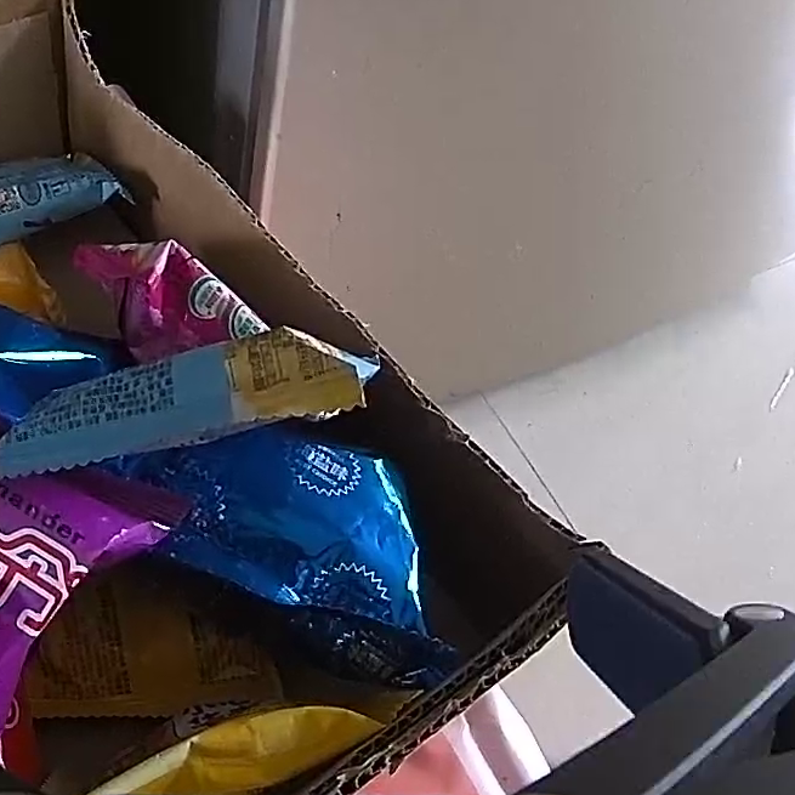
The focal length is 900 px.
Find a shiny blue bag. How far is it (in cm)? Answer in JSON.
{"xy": [306, 523], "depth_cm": 20.0}
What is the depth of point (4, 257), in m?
0.293
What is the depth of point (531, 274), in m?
0.572
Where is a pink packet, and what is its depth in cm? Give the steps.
Position in the image: (172, 299)
Edges: (117, 323), (204, 266)
Span in the image = √((204 − 117)² + (323 − 266)²) = 104 px
Physical span ≈ 2.8 cm
Depth = focal length × physical span ÷ span in the image = 900 × 2.8 ÷ 104 = 24.2 cm
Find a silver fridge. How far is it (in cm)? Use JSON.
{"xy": [609, 1], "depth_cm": 40.7}
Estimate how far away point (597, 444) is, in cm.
68.9
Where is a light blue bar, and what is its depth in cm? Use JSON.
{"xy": [9, 202], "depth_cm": 29.6}
